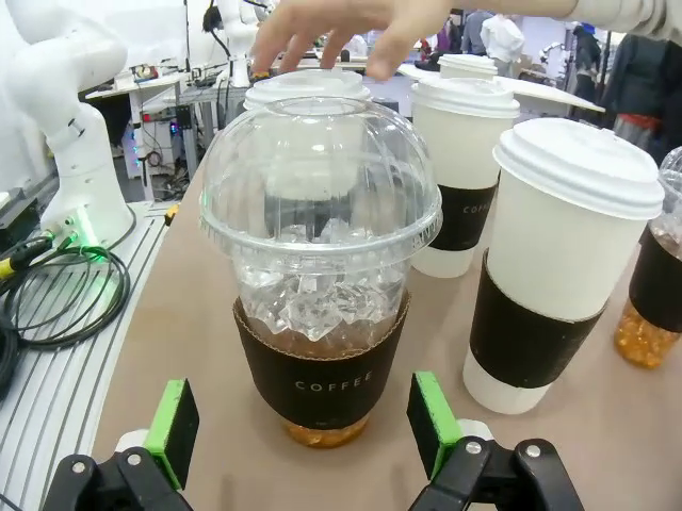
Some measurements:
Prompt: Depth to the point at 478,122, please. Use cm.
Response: 24.8 centimeters.

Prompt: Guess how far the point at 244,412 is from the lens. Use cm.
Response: 22.4 centimeters.

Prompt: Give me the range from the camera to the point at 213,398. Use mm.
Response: 230 millimeters.

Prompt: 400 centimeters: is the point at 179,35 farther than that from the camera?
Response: No.

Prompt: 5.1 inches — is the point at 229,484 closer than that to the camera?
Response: No.

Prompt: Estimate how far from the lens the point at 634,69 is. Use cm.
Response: 173.6 centimeters.

